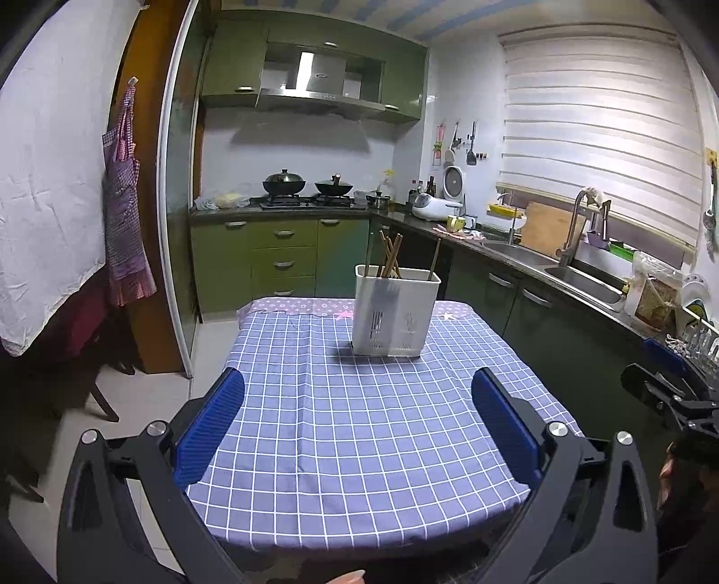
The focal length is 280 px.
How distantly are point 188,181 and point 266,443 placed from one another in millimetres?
1819

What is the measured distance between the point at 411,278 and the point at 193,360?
58.97 inches

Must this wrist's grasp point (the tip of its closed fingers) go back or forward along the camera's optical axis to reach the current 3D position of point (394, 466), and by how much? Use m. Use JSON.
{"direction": "forward", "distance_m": 0.165}

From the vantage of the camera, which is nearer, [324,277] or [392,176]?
[324,277]

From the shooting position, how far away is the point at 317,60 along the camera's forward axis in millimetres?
1524

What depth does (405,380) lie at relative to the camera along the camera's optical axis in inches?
17.88

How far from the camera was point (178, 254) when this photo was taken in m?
1.316

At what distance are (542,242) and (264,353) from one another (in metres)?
1.462

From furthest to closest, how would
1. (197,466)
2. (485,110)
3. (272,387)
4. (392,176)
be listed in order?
(392,176) > (485,110) > (272,387) > (197,466)

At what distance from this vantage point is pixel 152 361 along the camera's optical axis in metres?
1.218

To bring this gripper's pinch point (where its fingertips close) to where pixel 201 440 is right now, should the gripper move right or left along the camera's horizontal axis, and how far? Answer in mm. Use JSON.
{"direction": "left", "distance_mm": 52}

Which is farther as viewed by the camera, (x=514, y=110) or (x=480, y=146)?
(x=480, y=146)

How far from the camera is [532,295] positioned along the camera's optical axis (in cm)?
86.2

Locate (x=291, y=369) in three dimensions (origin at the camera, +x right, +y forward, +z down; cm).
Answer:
(-11.1, 45.4, 13.0)

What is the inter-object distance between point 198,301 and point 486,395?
6.623 ft

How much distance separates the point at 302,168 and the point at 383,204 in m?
0.747

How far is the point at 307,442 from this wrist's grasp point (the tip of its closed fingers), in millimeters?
254

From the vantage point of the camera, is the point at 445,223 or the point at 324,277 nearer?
the point at 445,223

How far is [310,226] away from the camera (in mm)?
1838

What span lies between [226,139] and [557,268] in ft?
7.775

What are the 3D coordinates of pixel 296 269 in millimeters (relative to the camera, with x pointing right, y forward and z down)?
(-429, 1935, -177)

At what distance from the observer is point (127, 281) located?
955 millimetres

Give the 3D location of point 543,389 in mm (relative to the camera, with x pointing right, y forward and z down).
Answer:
(363, 426, 186)

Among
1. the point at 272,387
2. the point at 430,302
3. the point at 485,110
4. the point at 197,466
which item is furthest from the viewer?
the point at 485,110

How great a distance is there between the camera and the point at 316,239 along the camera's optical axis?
189.5 centimetres

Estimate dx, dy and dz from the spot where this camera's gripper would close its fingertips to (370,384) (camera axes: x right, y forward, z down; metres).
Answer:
(0.023, 0.309, 0.114)

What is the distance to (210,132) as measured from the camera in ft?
5.543
